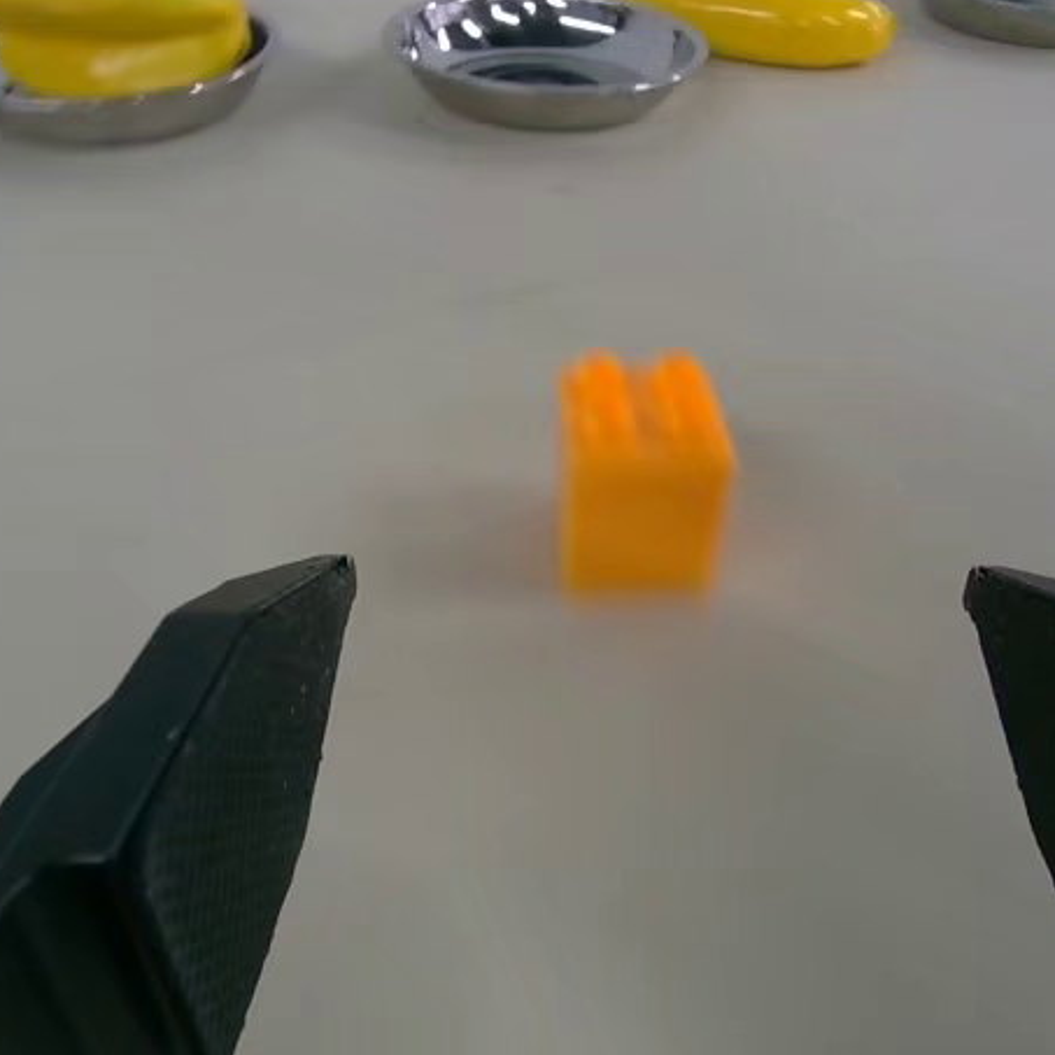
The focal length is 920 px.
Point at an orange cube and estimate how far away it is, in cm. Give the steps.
Pixel: (648, 450)
Opposite edges: (648, 366), (648, 590)
Size in pixels = 590 - 366 = 224 px
Physical size ≈ 4.8 cm
Distance = focal length * physical size / size in pixels = 920 * 4.8 / 224 = 19.7 cm
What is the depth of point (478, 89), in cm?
37.7
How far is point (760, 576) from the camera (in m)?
0.20
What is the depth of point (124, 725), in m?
0.06
